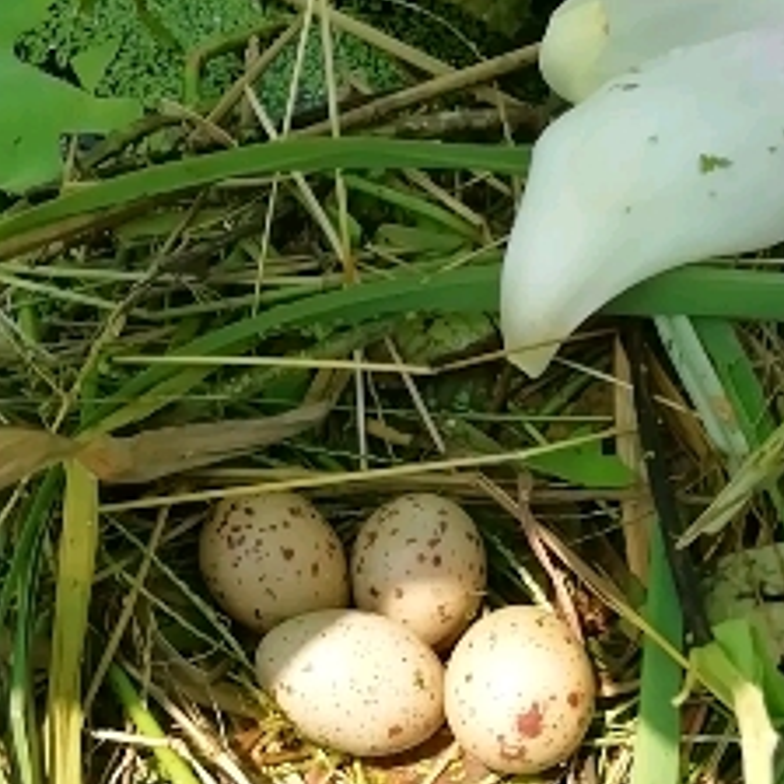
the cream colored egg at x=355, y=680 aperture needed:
0.03 metres
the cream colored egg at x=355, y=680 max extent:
0.04 metres
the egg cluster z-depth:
0.59 metres
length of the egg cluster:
0.09 metres
